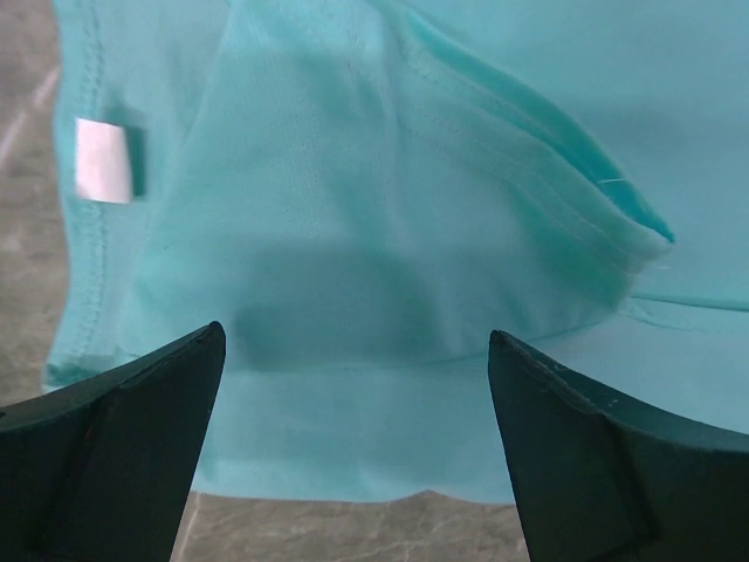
**Answer right or left: which side of the gripper is the white label on in the image?**
Left.

**Which way along the image's horizontal axis does the white label need to go to meet the teal cloth at pixel (x=380, y=182)? Reply with left or right.**
Right.

